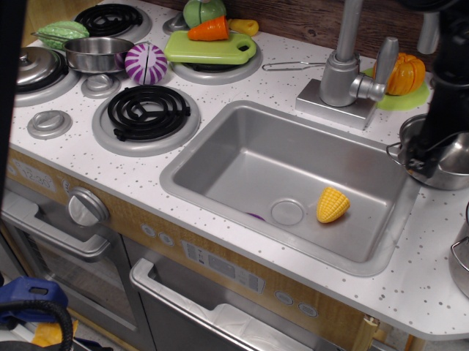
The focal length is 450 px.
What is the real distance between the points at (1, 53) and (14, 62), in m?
0.004
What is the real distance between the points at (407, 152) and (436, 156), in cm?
2.6
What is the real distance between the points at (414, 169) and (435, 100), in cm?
8.0
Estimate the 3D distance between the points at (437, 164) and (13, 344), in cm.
35.8
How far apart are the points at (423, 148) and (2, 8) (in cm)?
33.8
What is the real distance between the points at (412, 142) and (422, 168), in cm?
4.0
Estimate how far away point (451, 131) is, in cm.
37.8
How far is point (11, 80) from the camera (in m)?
0.129
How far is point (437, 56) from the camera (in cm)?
35.0
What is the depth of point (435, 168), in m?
0.401
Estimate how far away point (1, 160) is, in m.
0.142
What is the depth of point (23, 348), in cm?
26.8
